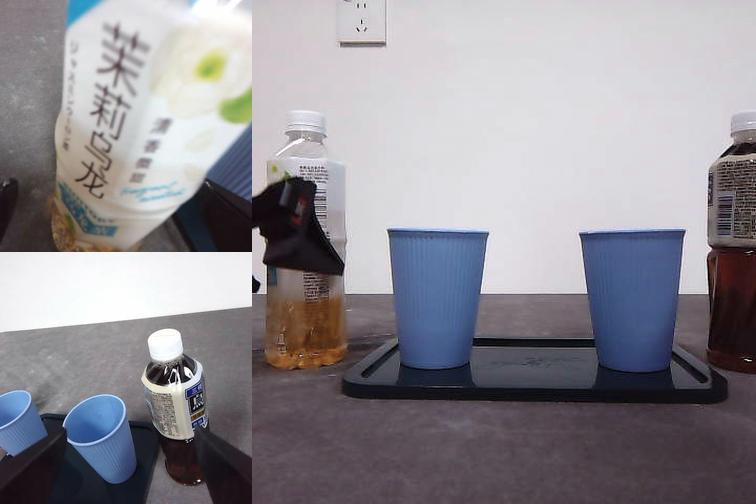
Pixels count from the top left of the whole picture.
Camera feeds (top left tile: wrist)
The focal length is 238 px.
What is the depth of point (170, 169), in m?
0.066
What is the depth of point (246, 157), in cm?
14.5
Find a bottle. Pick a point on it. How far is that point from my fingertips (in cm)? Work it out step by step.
Where the fingertips would meet: pixel (109, 183), depth ≈ 12.3 cm
Bottle: pixel (145, 131), depth ≈ 5.7 cm
Ahead = object depth - fingertip depth = 5.7 - 12.3 = -6.6 cm
Right of the fingertips ≈ 0.8 cm
Down from the fingertips ≈ -2.8 cm
Straight-line distance = √(ahead² + right² + down²) = √((-6.6)² + 0.8² + (-2.8)²) = 7.2 cm
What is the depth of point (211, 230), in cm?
10.6
